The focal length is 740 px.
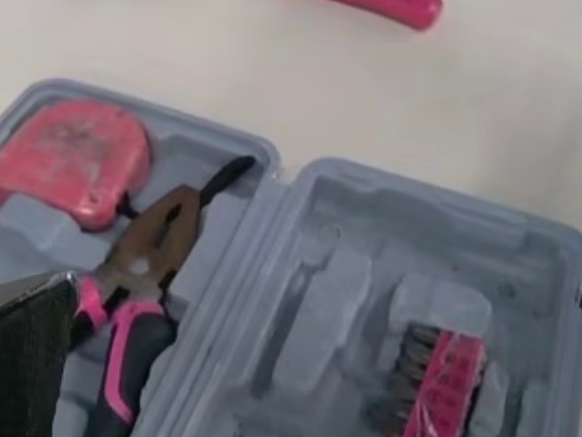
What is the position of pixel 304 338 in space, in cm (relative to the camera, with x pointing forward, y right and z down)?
(25.9, 0.5, 4.3)

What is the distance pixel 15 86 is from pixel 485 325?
0.241 metres

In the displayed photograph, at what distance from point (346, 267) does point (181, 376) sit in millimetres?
75

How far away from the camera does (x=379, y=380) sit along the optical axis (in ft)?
0.848

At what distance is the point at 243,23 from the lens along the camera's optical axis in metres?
0.394

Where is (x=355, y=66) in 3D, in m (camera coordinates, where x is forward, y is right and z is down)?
(0.379, 0.032, -0.077)

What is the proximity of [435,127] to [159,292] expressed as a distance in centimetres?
16.1

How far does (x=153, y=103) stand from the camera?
0.320 m

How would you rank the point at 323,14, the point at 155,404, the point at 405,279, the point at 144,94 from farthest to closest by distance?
the point at 323,14 > the point at 144,94 > the point at 405,279 > the point at 155,404

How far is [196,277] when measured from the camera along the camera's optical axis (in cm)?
27.3

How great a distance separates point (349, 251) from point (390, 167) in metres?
0.065

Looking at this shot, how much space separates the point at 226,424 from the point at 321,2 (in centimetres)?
25.5

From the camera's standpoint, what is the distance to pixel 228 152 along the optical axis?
12.26 inches

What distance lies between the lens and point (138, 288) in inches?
10.47

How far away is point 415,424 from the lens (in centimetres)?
24.2

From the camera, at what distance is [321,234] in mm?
292

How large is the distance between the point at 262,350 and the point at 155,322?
0.039 meters

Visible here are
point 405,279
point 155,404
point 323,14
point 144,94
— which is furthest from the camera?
point 323,14

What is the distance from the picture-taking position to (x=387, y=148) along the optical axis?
0.343 meters

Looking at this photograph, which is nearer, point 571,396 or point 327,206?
point 571,396

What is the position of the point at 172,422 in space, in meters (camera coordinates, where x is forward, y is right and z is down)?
(0.234, -0.038, 0.066)

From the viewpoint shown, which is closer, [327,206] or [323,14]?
[327,206]

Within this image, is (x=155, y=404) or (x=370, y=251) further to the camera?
(x=370, y=251)
